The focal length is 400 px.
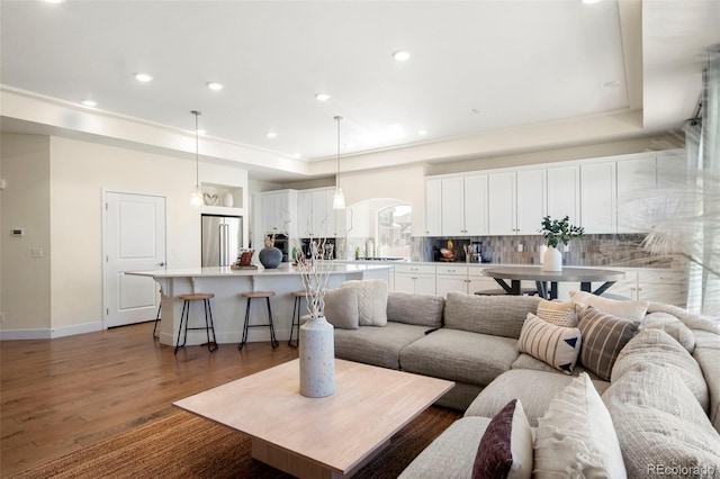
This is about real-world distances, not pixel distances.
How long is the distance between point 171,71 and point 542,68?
141 inches

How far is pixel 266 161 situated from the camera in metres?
7.25

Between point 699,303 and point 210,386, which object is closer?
point 699,303

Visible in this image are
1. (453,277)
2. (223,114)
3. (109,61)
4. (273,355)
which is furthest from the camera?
(453,277)

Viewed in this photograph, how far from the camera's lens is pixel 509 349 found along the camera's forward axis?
9.52 ft

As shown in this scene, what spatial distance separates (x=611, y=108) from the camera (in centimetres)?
492

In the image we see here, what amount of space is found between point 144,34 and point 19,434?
9.96ft

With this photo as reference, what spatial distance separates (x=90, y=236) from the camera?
18.3 ft

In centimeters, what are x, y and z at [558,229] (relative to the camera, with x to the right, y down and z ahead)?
(231, -11, 462)

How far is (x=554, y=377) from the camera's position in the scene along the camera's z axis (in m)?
2.36

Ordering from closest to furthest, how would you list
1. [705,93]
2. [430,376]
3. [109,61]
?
[705,93], [430,376], [109,61]

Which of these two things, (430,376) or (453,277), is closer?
(430,376)

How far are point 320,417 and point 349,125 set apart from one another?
4.44 meters

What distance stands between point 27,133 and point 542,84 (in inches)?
244

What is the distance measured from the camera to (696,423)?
43.5 inches

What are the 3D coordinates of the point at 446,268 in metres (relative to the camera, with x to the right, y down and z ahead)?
(1.39, 0.46, 6.43)

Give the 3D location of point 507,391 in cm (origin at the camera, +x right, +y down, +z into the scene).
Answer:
(80, 82, 215)

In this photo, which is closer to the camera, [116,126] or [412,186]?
[116,126]

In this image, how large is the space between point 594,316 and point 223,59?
3.65 m

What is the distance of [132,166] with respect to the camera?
598cm

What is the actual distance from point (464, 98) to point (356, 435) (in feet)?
13.0

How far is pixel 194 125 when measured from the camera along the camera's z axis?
5.59 metres

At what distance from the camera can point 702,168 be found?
2.26ft
